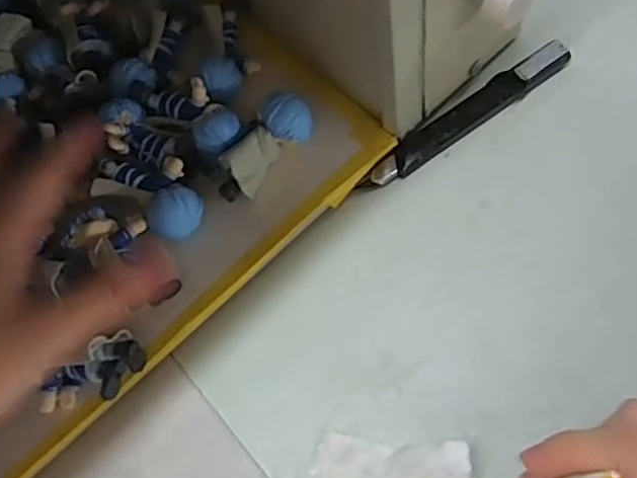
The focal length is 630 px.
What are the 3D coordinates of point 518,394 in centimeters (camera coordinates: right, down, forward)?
(9.2, 7.1, 29.1)

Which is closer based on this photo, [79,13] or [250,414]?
[250,414]

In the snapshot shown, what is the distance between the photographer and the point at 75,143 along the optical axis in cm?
29.6

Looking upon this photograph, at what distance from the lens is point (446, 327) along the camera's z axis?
30.4cm

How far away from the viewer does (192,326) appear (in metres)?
0.312

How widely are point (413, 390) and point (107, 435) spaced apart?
0.143 meters

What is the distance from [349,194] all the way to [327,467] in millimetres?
132

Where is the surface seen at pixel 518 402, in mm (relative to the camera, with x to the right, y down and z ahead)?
(92, 74, 290)

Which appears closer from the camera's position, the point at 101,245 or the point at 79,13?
the point at 101,245

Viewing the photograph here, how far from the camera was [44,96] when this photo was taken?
36.2 centimetres

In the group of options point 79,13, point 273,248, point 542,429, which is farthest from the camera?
point 79,13

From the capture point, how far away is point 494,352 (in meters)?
0.299

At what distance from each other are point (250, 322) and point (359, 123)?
11.9 centimetres

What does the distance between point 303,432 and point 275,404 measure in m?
0.018

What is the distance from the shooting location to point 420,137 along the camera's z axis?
335 mm

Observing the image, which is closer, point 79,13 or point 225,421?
point 225,421

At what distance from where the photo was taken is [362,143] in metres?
0.331

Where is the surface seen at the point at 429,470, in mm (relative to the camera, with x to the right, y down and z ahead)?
(47, 96, 271)

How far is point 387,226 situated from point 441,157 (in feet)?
0.166

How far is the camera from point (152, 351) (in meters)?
0.305

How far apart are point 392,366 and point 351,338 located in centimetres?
2.3

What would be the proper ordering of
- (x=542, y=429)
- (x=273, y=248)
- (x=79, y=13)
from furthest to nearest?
(x=79, y=13) → (x=273, y=248) → (x=542, y=429)

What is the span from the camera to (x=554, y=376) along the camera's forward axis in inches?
11.58
